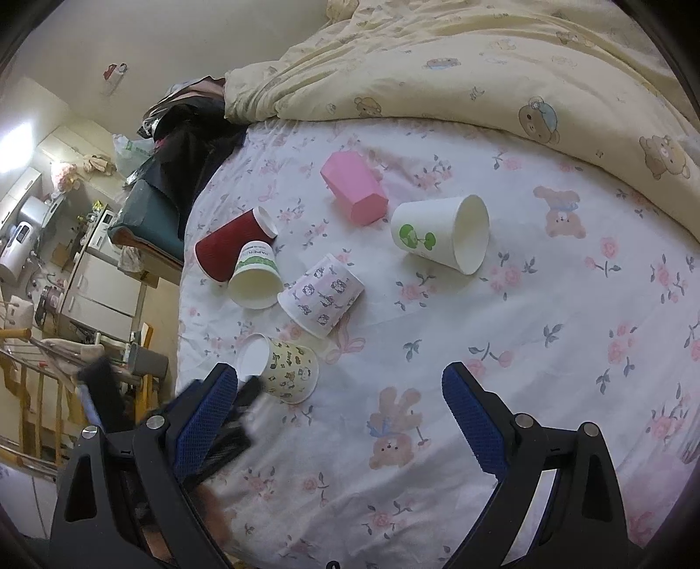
Locate a patterned cup with one point.

x=285, y=370

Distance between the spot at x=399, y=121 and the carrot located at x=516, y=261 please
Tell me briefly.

I don't see any carrot in this image.

Can you tell how far the spot at x=456, y=177 is from the camera? Tell me briefly.

26.6 centimetres from the camera.

